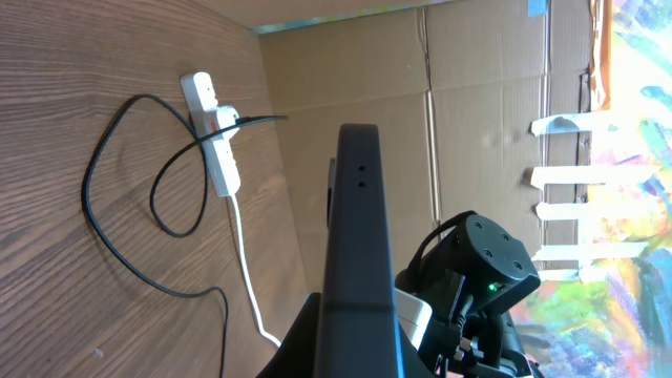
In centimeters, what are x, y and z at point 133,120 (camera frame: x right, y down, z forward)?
(-24.2, -8.3, 40.4)

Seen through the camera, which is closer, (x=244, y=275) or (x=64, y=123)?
(x=64, y=123)

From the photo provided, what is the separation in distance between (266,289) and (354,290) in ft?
2.37

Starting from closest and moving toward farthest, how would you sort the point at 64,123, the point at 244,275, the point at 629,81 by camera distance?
1. the point at 64,123
2. the point at 244,275
3. the point at 629,81

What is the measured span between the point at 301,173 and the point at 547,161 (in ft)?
2.28

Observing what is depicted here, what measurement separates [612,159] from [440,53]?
560 millimetres

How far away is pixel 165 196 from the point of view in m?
0.44

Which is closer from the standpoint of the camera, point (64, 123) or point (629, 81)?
point (64, 123)

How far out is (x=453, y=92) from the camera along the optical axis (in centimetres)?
91.7

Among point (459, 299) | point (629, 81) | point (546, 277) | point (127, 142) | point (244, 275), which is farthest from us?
point (546, 277)

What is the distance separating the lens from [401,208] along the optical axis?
1.02 m

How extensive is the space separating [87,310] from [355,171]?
0.34m

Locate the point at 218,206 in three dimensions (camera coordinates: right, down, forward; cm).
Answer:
(-20.3, 2.9, 58.7)

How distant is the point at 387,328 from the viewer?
65mm

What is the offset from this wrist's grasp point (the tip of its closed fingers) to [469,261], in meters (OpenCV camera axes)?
(0.093, 0.017, 0.141)

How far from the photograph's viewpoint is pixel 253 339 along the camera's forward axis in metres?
0.66

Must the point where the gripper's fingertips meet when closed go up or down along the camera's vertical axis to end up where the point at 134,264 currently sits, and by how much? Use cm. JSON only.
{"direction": "down", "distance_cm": 4.9}

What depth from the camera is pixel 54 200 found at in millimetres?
293

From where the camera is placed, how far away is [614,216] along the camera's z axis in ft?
3.20

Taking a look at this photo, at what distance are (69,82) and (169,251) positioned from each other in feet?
0.72

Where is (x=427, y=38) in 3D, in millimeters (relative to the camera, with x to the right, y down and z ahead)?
(237, -394, 885)

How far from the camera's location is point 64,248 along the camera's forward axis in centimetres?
29.6

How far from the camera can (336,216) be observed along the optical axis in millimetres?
88

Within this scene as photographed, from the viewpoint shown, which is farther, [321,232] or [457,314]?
[321,232]

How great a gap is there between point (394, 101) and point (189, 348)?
752 millimetres

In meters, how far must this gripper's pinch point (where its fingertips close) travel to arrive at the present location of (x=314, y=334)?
0.03

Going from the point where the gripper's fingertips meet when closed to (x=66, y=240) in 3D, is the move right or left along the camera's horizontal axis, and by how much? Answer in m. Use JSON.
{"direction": "left", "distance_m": 0.239}
